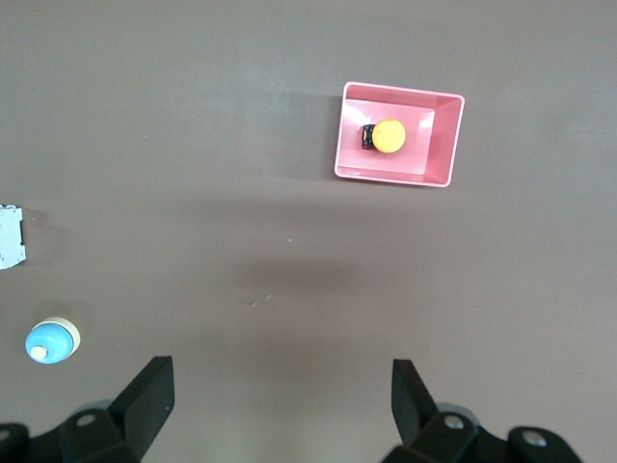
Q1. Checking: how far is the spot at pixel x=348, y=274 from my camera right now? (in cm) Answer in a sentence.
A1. The estimated depth of the spot at pixel x=348, y=274 from the camera is 55.2 cm.

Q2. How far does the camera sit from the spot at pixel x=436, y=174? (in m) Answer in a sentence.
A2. The spot at pixel x=436, y=174 sits 0.491 m from the camera.

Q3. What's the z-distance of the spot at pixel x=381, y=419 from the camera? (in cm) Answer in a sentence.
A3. The spot at pixel x=381, y=419 has a depth from the camera of 61.1 cm.

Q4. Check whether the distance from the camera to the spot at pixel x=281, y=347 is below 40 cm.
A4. No

